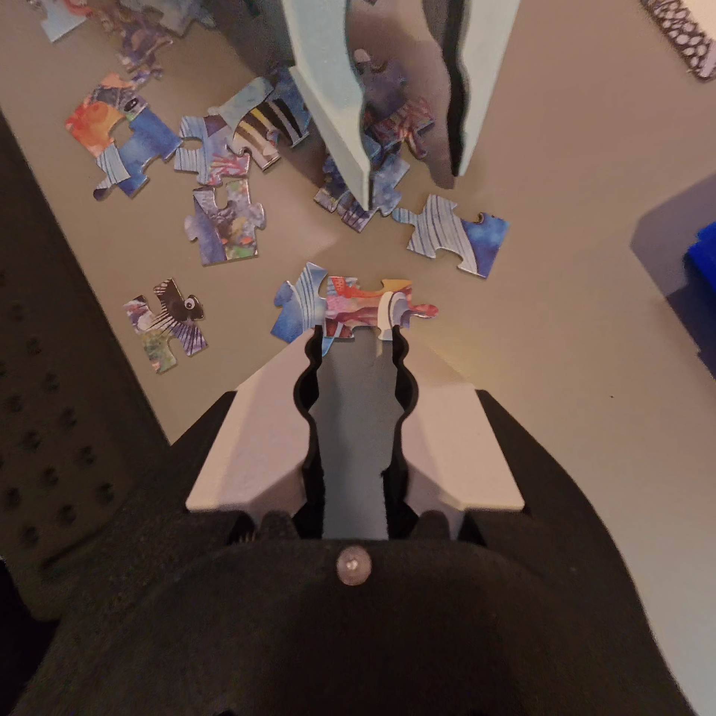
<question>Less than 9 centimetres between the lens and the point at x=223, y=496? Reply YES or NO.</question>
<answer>YES.</answer>
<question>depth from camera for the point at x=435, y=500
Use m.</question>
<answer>0.067 metres.</answer>
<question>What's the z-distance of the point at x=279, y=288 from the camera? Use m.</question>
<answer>0.173 metres.</answer>
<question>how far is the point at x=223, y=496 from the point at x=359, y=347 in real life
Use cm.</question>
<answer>11.3 centimetres.</answer>
